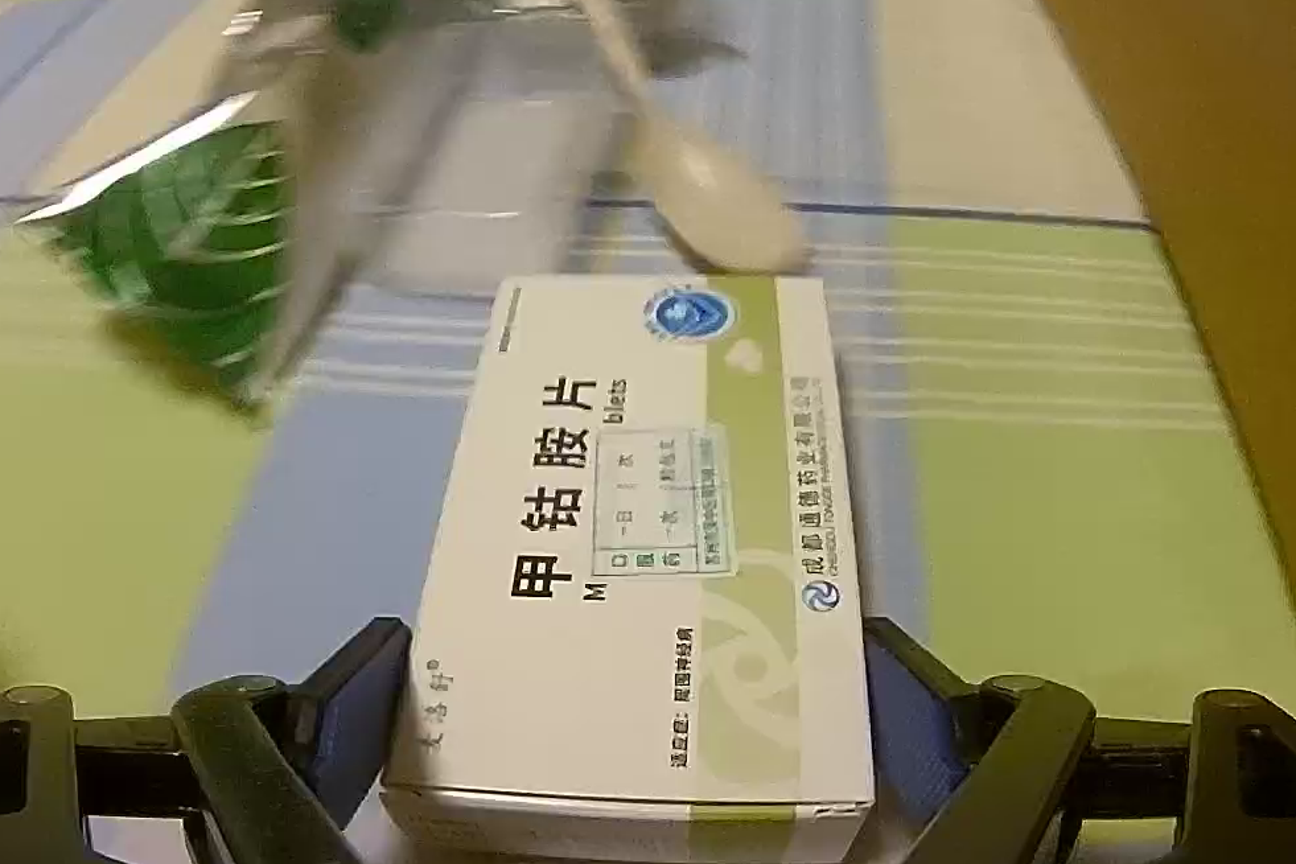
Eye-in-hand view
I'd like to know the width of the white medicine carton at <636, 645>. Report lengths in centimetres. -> 6.3 cm
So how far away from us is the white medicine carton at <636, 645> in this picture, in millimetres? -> 134 mm
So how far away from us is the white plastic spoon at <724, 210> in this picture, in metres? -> 0.251 m
